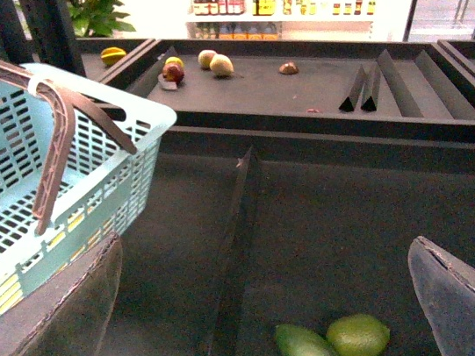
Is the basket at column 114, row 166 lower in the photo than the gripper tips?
No.
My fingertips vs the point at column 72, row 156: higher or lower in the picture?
Lower.
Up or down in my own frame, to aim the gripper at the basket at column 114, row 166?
Down.
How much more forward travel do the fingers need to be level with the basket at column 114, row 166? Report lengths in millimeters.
252mm.
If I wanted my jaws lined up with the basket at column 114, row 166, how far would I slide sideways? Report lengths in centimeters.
14.0cm left.
